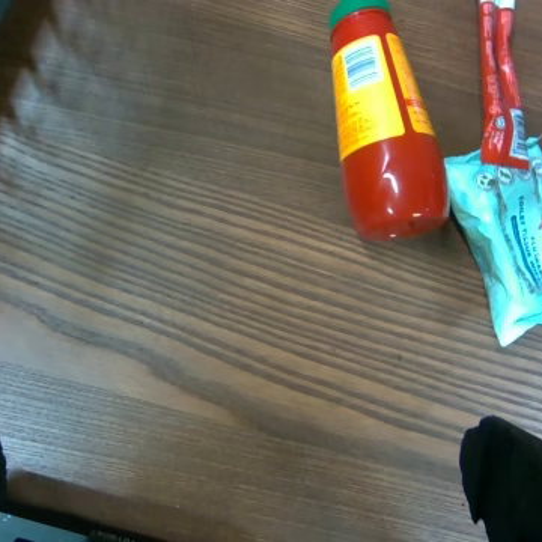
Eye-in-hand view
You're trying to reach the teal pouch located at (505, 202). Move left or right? Right!
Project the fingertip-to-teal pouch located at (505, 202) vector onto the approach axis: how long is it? 230 millimetres forward.
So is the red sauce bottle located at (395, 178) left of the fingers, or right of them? Right, I think.
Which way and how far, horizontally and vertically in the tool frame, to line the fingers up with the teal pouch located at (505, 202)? It's 171 millimetres right and 25 millimetres down in the gripper's frame.
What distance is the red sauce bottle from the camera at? Its depth is about 284 millimetres.
